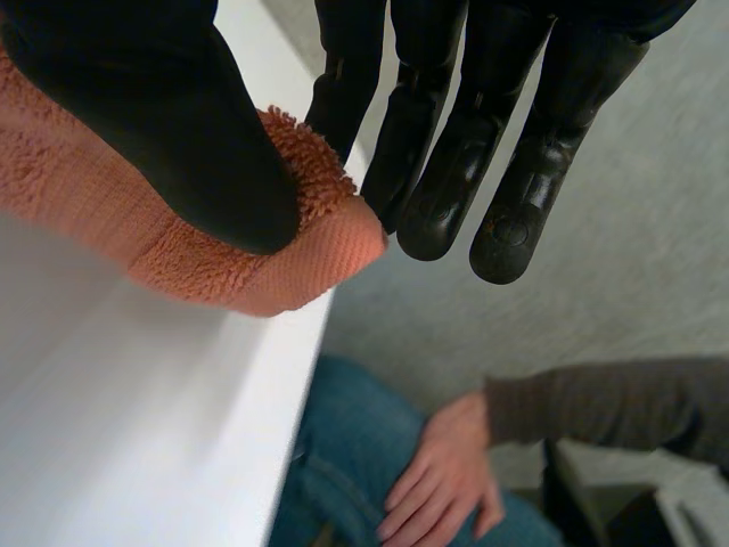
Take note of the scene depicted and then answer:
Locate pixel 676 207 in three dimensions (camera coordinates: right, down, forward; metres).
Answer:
(0.462, -0.090, 0.650)

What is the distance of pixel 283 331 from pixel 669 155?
59.8cm

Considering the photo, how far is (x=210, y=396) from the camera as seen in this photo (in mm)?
233

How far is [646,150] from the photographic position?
1.998ft

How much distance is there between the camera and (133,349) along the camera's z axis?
0.203 metres

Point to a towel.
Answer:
(302, 244)

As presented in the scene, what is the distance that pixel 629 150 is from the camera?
0.612 meters

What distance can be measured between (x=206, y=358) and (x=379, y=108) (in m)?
0.481

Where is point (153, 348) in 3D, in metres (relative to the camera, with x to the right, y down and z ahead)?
(-0.099, 0.037, 0.213)

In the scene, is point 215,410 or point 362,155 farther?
point 362,155

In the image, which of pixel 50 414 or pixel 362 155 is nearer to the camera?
pixel 50 414

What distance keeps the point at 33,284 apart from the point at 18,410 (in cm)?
4.9

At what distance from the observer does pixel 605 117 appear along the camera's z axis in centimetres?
59.1

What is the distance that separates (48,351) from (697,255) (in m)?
0.825

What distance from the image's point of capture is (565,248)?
71.8 centimetres

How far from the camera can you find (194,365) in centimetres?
23.0

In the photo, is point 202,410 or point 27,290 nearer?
point 27,290

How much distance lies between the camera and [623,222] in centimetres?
67.6
